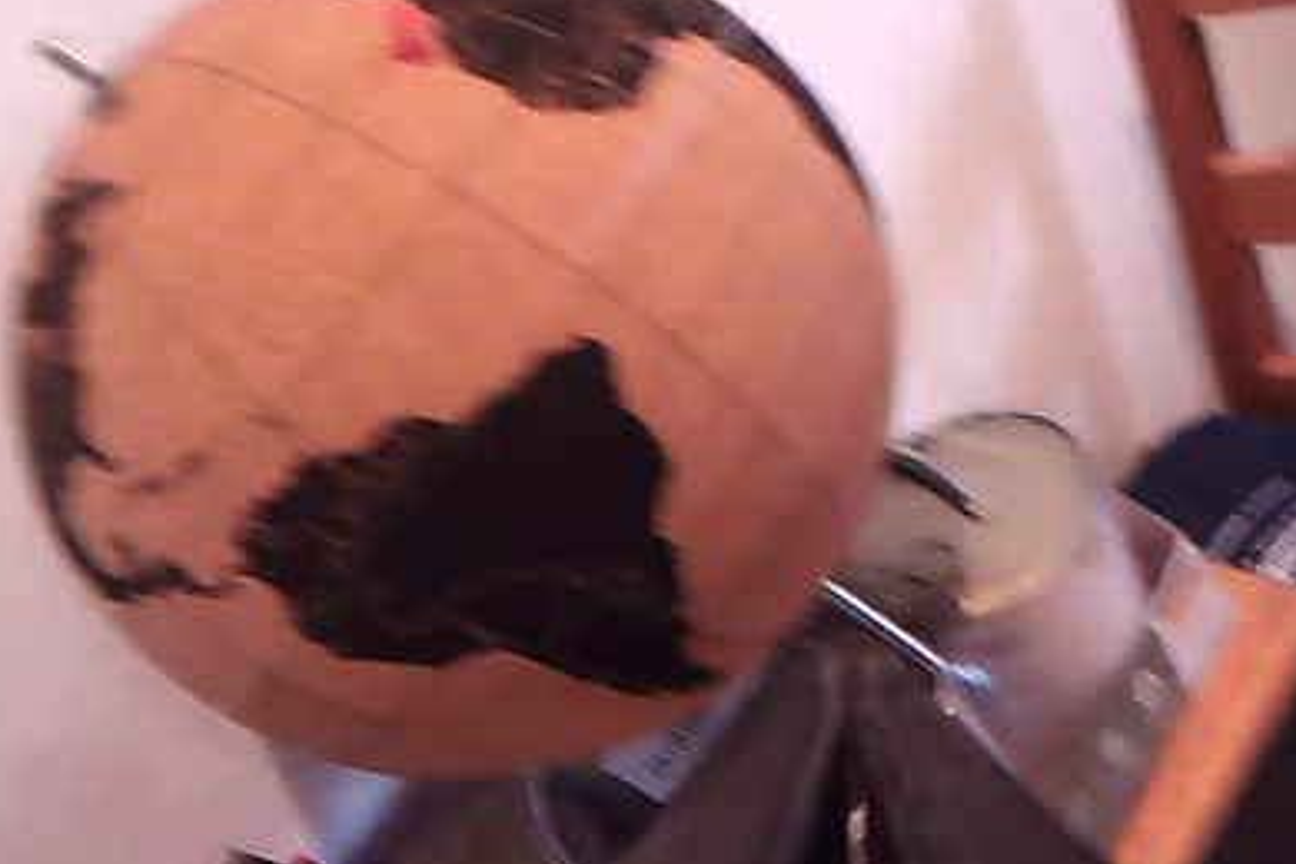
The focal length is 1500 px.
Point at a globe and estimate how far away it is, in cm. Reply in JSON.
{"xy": [456, 304], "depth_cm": 32.6}
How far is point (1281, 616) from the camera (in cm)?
62.0
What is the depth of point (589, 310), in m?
0.33
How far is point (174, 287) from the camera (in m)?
0.34
